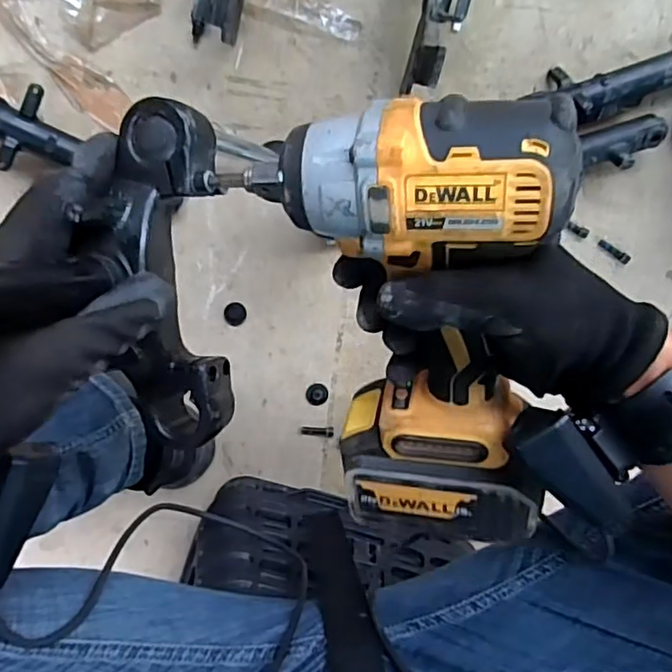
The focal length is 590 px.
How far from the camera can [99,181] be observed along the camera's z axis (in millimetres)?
282

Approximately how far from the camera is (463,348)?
302 mm

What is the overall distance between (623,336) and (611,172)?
1.446 feet

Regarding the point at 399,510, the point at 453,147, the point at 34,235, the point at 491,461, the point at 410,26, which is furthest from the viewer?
the point at 410,26

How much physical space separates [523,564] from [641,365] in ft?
0.60

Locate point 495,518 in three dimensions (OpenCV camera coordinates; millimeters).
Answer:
(97, 110, 355)

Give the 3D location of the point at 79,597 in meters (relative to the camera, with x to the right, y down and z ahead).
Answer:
(-0.154, 0.157, 0.353)

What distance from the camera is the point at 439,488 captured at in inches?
13.75

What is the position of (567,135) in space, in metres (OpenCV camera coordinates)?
(0.088, -0.076, 0.223)

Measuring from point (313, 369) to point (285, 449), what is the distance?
9.5 centimetres

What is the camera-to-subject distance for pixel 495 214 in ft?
0.77

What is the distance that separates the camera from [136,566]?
656 millimetres

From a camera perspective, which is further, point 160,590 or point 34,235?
point 160,590

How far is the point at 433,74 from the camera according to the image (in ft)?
1.73

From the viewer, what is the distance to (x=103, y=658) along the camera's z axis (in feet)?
1.08

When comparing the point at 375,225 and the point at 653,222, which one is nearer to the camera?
the point at 375,225

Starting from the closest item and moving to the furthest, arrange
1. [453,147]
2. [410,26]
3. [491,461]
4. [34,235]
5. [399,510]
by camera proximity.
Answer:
1. [453,147]
2. [34,235]
3. [491,461]
4. [399,510]
5. [410,26]

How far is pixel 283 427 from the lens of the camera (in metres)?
0.65

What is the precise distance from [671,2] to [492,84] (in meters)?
0.21

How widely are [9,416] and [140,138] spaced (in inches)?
5.65

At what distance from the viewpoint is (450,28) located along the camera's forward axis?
61.3 centimetres

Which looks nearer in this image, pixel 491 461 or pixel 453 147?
pixel 453 147

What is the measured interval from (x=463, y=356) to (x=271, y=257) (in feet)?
1.17
